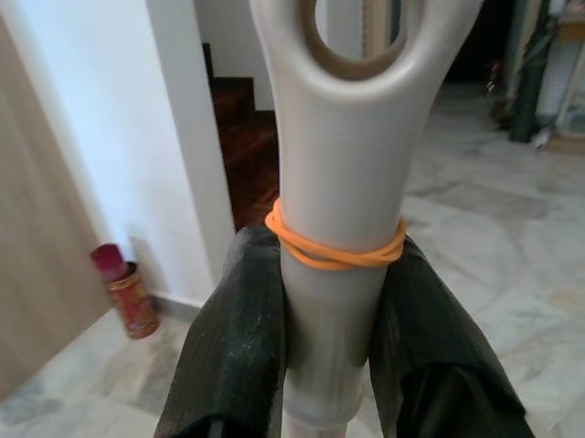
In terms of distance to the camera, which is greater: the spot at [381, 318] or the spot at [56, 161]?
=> spot at [56, 161]
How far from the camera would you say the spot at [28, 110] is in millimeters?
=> 942
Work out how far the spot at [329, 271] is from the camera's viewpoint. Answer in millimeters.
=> 62
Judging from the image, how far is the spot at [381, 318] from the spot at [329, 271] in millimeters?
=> 21
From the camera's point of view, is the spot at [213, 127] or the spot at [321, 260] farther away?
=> spot at [213, 127]
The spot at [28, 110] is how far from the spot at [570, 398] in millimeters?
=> 1498
